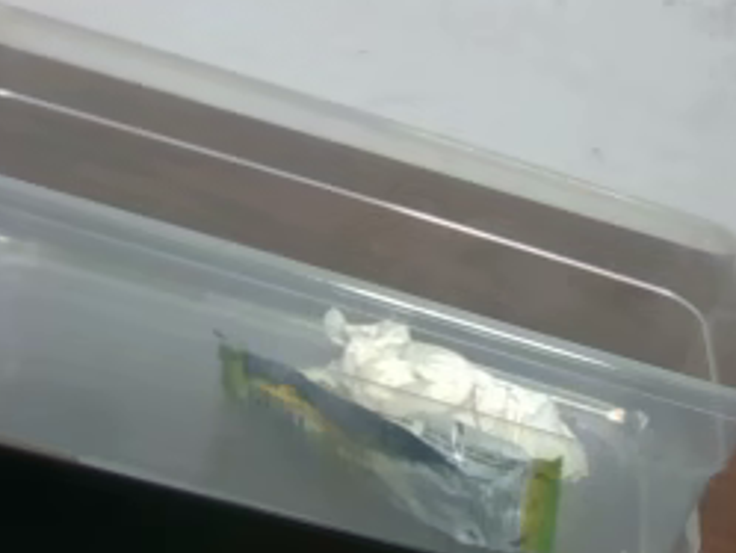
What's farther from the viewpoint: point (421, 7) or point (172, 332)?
Point (421, 7).

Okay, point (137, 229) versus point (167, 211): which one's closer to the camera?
Point (137, 229).

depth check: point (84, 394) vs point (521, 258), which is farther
Point (521, 258).

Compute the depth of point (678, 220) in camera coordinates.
37.1 cm.

